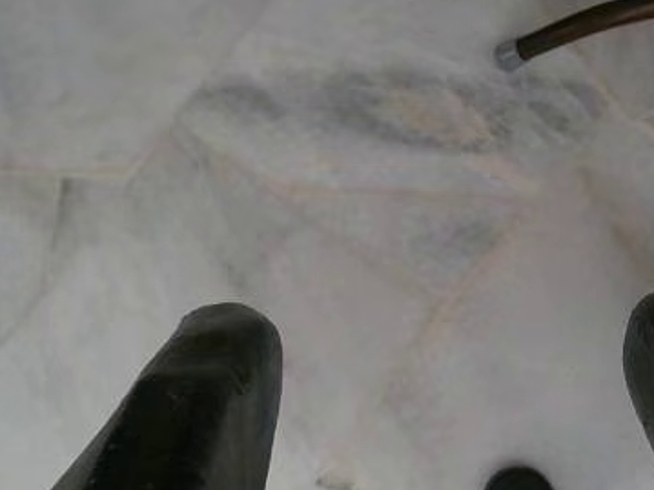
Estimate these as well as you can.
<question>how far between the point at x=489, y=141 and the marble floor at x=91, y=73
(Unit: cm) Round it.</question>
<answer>40 centimeters</answer>
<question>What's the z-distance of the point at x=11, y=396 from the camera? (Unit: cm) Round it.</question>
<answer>72 centimeters</answer>
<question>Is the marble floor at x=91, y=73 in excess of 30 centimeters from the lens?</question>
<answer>yes</answer>
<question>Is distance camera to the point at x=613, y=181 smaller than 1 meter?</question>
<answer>yes</answer>
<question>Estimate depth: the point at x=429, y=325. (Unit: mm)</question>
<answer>659 millimeters</answer>
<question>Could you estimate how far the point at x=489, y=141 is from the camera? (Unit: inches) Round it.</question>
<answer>27 inches</answer>
